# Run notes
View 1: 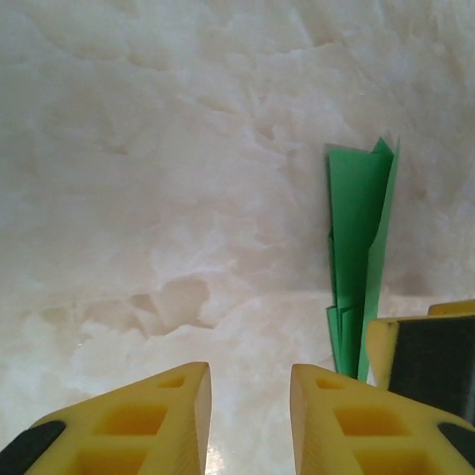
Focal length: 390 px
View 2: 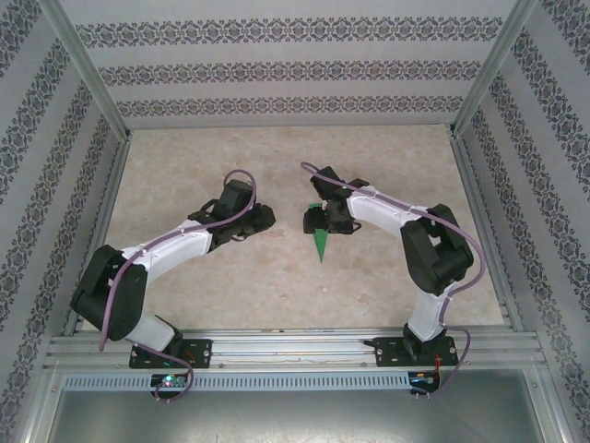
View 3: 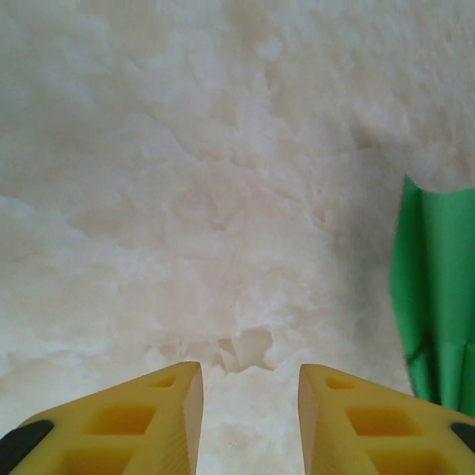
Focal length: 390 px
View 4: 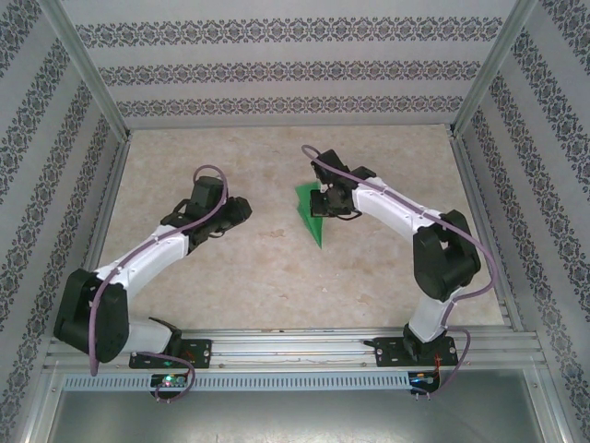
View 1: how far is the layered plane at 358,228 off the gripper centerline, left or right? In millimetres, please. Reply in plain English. Probably 72 millimetres to the right.
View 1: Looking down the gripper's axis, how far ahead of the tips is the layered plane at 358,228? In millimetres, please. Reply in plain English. Roughly 170 millimetres.
